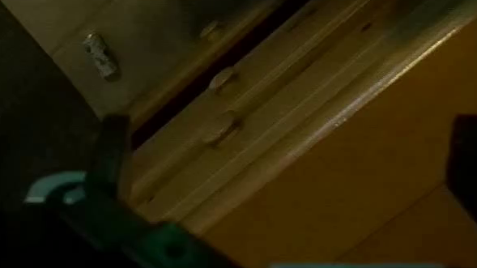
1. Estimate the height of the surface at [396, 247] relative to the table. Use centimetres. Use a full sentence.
Measured up from the table, the surface at [396, 247] is at 0.0 centimeters.
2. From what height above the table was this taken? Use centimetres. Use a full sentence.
The lens's height over the table is 38.5 centimeters.
